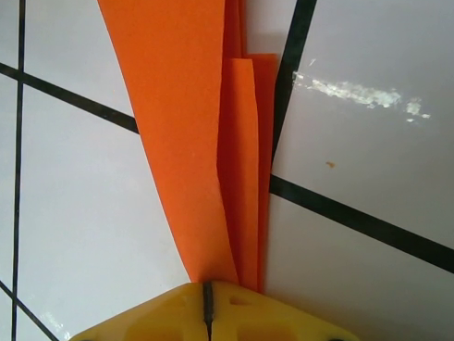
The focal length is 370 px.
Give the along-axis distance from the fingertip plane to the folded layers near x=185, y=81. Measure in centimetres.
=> ~1.3 cm
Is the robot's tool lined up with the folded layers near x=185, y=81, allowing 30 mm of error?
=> no
